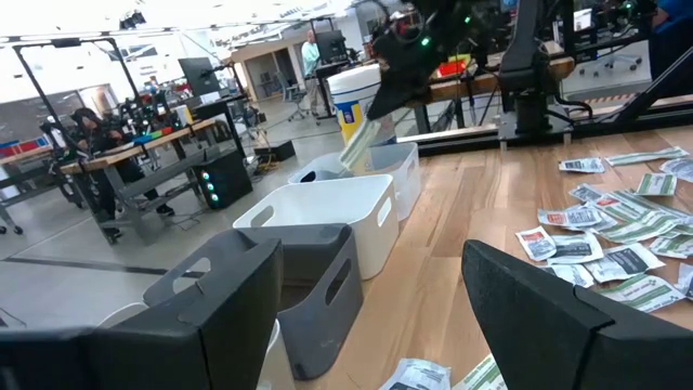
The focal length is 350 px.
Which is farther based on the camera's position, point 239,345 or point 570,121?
point 570,121

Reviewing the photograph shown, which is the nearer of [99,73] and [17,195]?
[99,73]

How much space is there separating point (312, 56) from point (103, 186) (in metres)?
3.293

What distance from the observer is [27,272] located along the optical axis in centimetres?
327.7

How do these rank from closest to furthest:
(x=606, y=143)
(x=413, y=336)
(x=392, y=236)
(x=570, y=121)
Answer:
(x=413, y=336), (x=392, y=236), (x=606, y=143), (x=570, y=121)

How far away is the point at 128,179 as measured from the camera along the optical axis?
124.92 inches

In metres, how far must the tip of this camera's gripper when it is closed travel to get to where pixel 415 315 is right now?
0.258

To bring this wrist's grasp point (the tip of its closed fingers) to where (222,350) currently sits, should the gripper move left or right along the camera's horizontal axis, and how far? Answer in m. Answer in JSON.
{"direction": "left", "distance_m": 0.033}

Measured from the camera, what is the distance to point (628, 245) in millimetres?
349

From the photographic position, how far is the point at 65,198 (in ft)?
17.039

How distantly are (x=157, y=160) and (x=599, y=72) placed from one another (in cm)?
486.9

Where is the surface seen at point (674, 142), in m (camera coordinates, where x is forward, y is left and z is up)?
(0.529, -0.497, 0.085)

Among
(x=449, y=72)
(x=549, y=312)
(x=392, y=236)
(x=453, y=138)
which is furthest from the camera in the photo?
(x=449, y=72)

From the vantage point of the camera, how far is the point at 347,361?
313 mm

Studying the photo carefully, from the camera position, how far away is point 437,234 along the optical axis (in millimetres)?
469

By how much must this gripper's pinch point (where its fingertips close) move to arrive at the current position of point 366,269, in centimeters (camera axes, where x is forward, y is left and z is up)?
(29.6, -1.1, -6.3)

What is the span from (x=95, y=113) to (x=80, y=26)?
2236mm

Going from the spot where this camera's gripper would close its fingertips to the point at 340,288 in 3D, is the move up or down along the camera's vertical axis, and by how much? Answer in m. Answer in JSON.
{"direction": "down", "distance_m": 0.066}

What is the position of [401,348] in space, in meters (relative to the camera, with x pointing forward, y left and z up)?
(0.311, -0.047, -0.134)

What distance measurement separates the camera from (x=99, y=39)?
11.086 ft

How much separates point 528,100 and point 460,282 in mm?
456

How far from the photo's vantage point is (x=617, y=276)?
1.032 feet

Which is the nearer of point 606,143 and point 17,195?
point 606,143

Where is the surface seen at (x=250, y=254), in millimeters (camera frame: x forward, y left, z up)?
(91, 25, -15)

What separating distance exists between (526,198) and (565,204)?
0.051 m

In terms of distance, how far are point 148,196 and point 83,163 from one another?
60.9 cm

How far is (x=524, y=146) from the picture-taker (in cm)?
67.8
